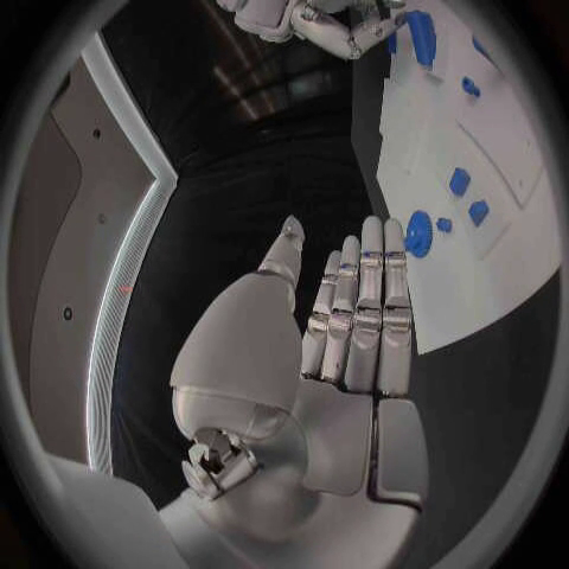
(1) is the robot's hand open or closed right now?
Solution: it's open, with the fingers stretched out straight.
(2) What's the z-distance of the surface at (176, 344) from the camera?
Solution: roughly 81.4 centimeters
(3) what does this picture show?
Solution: it's a fisheye view of a metallic robot hand next to a white table with some small blue parts on it.
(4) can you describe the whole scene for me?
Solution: a silvery robot hand with jointed fingers reaches up from the bottom of a round fisheye view. to the right is a white tabletop with several blue pieces scattered on it, and part of another robotic hand shows at the top. the background is mostly black, with a grey panel and a bright light strip on the left.
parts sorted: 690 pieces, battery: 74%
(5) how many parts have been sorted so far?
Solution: 690 pieces
